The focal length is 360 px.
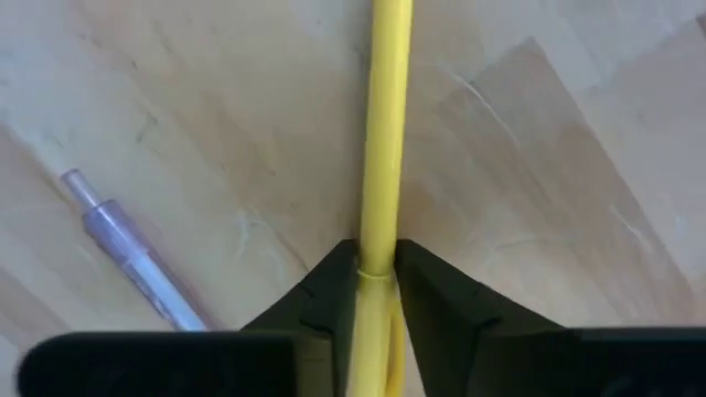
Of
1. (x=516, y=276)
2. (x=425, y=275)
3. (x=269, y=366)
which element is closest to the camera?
(x=269, y=366)

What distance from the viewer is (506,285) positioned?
10.6 centimetres

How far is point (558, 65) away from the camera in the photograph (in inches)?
3.46

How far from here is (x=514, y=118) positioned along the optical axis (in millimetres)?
92

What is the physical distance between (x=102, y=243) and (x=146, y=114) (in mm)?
42

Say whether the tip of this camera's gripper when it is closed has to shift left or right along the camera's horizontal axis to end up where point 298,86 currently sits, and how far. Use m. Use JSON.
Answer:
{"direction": "left", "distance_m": 0.024}

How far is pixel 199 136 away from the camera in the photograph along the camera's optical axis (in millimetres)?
98

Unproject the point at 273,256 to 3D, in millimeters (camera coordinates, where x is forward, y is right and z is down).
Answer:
(109, -24, 18)

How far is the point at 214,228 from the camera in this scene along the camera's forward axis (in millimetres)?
107

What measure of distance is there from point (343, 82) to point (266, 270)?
2.37 inches

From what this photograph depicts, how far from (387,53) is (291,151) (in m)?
0.04

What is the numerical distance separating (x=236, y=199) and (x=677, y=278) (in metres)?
0.13

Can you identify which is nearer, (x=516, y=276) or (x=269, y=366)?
(x=269, y=366)

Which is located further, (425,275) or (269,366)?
(425,275)

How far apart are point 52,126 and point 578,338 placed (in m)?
0.13

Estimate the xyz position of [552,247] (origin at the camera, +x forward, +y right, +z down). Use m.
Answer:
(0.102, 0.058, 0.014)

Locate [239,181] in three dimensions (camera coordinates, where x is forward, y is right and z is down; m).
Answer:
(0.102, -0.031, -0.005)

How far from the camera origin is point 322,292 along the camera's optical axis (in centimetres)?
7.0

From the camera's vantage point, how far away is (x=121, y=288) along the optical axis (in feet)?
0.37

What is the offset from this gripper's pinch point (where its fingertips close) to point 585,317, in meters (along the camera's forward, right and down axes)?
(0.000, 0.062, 0.018)

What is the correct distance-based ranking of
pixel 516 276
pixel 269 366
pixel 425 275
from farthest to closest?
pixel 516 276, pixel 425 275, pixel 269 366

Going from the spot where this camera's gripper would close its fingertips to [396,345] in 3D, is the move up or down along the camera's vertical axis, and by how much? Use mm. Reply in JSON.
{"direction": "down", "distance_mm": 25}

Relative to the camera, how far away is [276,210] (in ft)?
0.34

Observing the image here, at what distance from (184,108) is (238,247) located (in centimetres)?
4.2

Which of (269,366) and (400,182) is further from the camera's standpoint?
(400,182)

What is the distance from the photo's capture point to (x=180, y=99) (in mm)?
95

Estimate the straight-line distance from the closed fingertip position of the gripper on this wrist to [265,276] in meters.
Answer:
0.04
